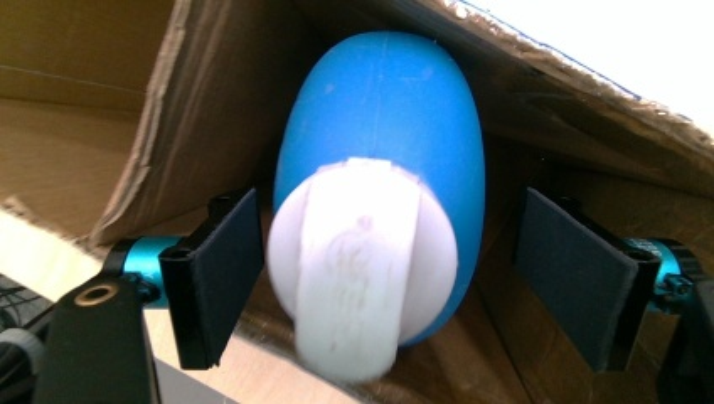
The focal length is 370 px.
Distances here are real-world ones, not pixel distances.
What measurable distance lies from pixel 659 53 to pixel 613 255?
0.745ft

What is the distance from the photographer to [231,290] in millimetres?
83

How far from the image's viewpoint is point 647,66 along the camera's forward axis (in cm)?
22.3

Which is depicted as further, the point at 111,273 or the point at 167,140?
the point at 167,140

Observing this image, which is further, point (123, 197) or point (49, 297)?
point (49, 297)

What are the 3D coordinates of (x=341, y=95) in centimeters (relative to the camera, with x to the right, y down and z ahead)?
(-0.4, -2.8, 9.6)

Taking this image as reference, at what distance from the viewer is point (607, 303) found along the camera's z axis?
7.1 centimetres

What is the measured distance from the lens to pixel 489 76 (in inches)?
4.74

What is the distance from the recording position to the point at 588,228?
0.077 m

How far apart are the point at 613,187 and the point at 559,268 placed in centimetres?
10.9

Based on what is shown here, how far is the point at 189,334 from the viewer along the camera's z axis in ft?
0.234

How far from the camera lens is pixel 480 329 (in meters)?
0.191

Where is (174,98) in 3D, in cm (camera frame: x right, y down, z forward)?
(-4.8, -2.7, 9.6)

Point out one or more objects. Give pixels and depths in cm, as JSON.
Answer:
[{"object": "white cap", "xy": [357, 266], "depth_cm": 5.9}, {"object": "blue bottle", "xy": [383, 143], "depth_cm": 8.9}]

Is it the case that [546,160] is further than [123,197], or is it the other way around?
[546,160]

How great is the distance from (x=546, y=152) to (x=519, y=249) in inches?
4.70

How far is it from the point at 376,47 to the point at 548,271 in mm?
71

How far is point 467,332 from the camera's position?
0.183 metres
